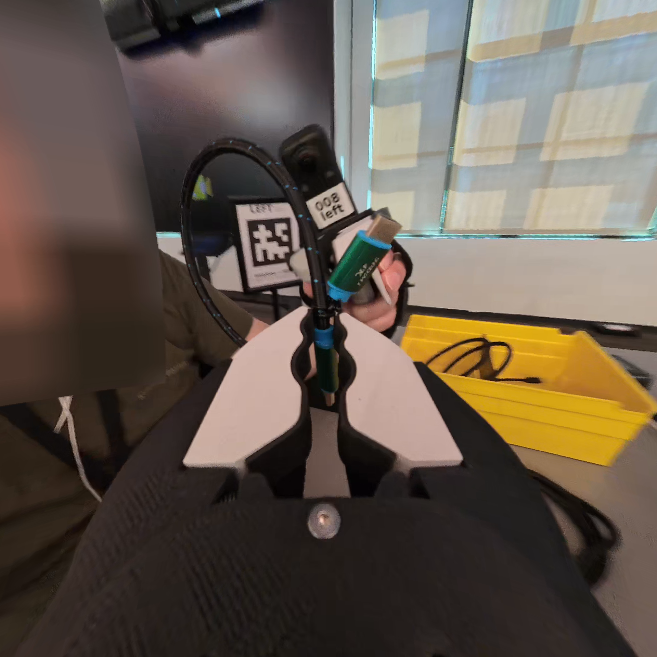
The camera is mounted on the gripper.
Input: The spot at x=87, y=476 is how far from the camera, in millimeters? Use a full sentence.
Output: The spot at x=87, y=476 lies at roughly 292 millimeters from the camera.
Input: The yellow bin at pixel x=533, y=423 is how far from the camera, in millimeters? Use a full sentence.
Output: The yellow bin at pixel x=533, y=423 lies at roughly 351 millimeters from the camera.
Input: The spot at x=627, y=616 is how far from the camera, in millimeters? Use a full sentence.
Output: The spot at x=627, y=616 lies at roughly 223 millimeters from the camera.
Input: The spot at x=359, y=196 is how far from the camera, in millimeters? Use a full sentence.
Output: The spot at x=359, y=196 lies at roughly 2688 millimeters from the camera.
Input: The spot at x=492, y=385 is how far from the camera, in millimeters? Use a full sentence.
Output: The spot at x=492, y=385 lies at roughly 345 millimeters from the camera.
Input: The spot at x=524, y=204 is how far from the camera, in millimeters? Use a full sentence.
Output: The spot at x=524, y=204 lies at roughly 2330 millimeters from the camera.
